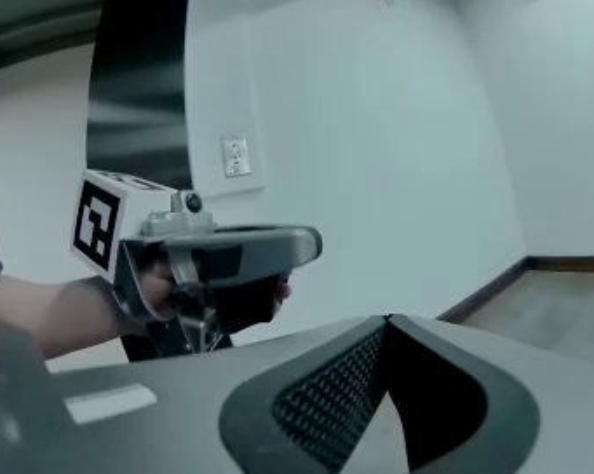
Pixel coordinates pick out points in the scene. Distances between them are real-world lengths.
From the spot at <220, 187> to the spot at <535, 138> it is 239.9 cm.
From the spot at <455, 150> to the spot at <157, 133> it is 191.6 cm.
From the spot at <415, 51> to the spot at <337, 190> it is 134.5 cm.
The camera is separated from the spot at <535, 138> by 149.7 cm.
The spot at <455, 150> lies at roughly 170.0 cm from the camera.
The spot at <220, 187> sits 136.3 cm from the camera.
